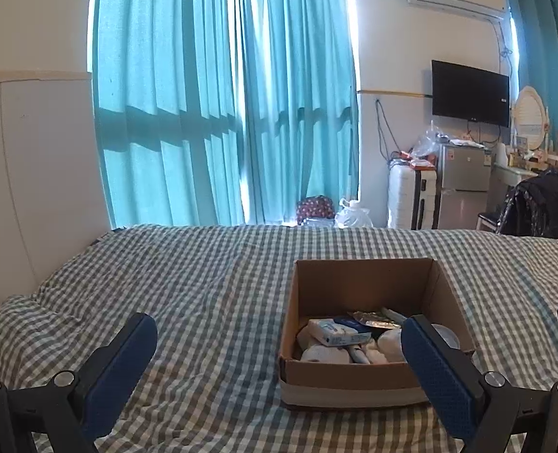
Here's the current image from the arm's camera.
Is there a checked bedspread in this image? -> yes
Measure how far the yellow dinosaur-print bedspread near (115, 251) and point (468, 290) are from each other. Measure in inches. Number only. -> not visible
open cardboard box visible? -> yes
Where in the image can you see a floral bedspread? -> not in view
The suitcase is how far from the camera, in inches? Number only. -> 70.7
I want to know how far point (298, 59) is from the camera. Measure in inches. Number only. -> 82.1
